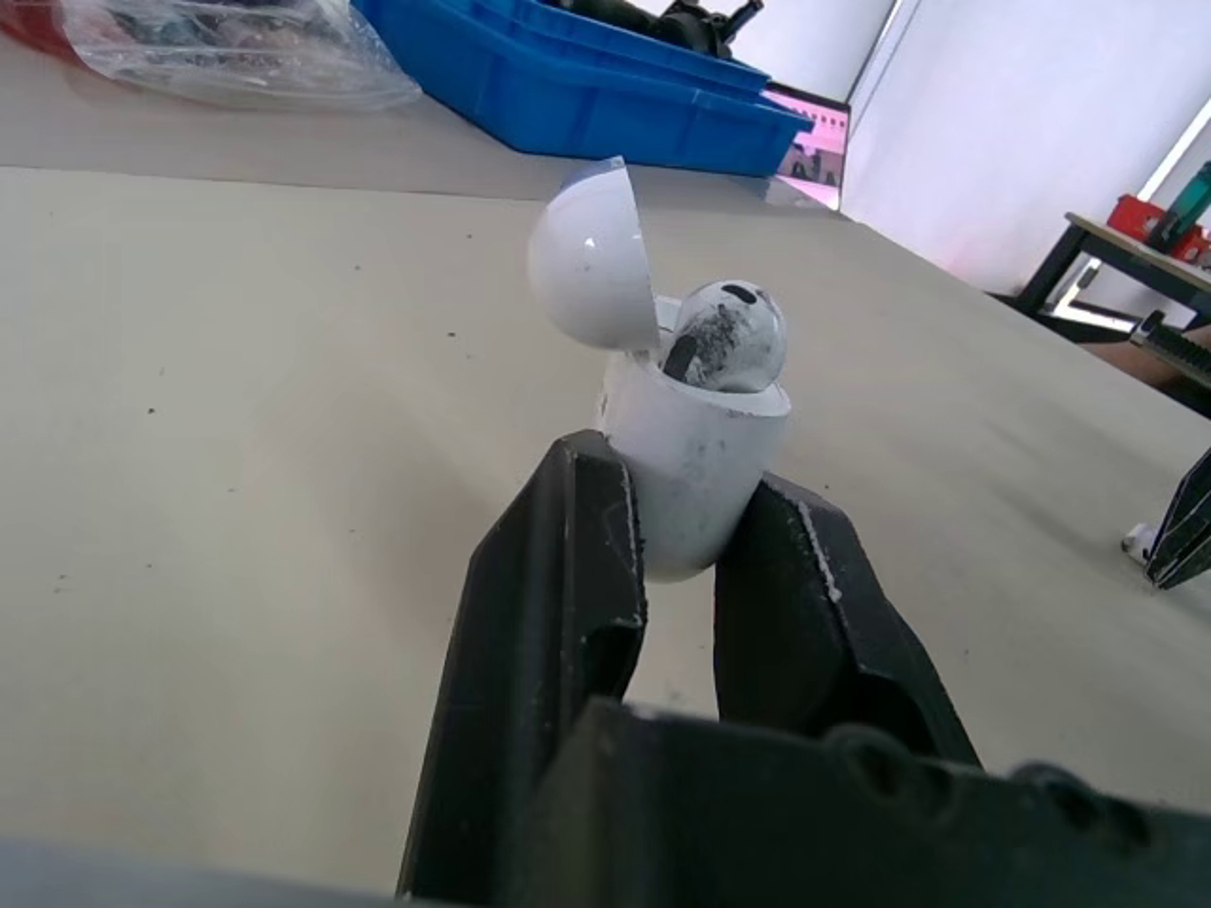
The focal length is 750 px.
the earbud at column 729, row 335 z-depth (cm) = 7.6
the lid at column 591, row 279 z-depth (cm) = 7.3
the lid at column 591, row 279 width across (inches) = 0.5
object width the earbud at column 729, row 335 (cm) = 1.2
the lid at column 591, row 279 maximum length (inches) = 0.7
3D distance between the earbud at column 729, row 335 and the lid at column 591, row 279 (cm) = 1.5
